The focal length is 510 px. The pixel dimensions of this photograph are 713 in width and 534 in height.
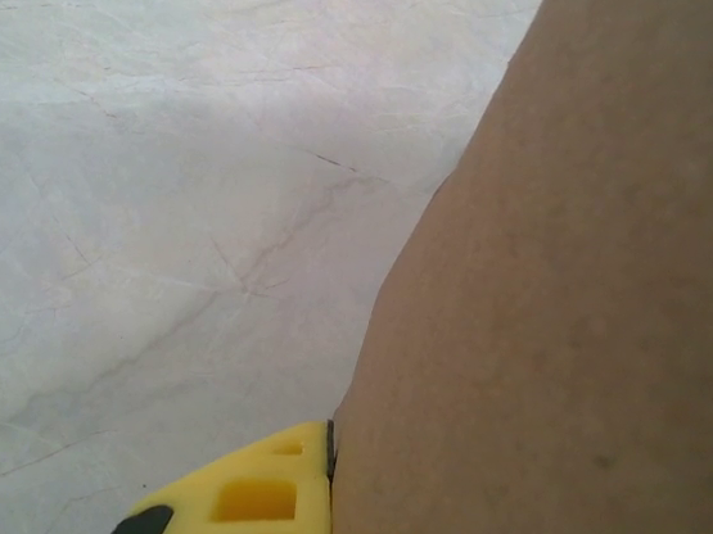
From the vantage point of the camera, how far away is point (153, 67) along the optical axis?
0.219 meters

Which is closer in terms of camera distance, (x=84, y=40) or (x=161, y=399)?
(x=161, y=399)

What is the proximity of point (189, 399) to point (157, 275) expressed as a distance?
45mm

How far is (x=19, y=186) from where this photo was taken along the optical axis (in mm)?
177

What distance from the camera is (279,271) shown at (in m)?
0.178

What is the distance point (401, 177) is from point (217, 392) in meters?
0.112

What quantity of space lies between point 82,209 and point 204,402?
0.085 metres

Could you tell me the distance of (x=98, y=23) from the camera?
22.8 centimetres

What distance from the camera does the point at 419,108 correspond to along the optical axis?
0.764 feet

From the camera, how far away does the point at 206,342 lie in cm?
16.0

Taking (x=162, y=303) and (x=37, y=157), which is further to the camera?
(x=37, y=157)

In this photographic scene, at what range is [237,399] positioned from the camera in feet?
0.501

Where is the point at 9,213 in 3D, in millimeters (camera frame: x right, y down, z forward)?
(-123, -19, 171)

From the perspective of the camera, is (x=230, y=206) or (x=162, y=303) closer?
(x=162, y=303)

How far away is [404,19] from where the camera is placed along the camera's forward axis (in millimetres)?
267

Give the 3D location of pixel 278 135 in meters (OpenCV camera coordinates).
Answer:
(-0.033, -0.055, 0.210)

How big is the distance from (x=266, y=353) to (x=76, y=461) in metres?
0.061
